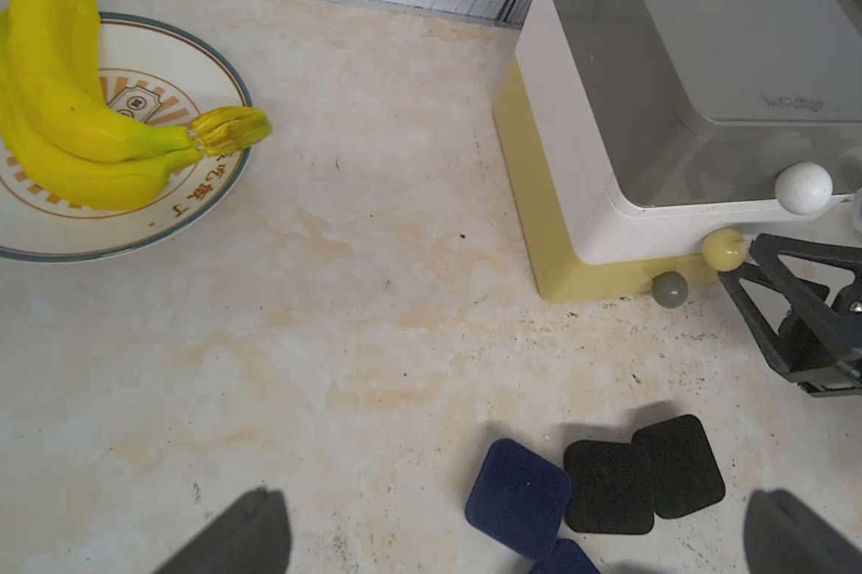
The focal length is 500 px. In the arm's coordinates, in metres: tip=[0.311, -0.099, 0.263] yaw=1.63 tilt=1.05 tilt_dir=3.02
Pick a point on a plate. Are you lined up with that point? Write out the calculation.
Plate: pixel (165, 76)
Spot straight below the gripper: (375, 535)
Error right in the image ≈ -0.198 m
Error up in the image ≈ 0.283 m
Image right, in the arm's axes = (cos(yaw), sin(yaw)) = (cos(1.63), sin(1.63)) = (-0.059, 0.998)
Image up, in the arm's axes = (-sin(yaw), cos(yaw)) = (-0.998, -0.059)
Move = error right · image right + error up · image up = -0.198 · (-0.059, 0.998) + 0.283 · (-0.998, -0.059) = (-0.271, -0.214) m
New position = tip + move = (0.311, -0.099) + (-0.271, -0.214) = (0.040, -0.313) m
Distance to move = √((-0.271)² + (-0.214)²) = 0.345 m
Lined up (within 0.02 m)? 0.345 ≥ 0.02, so no
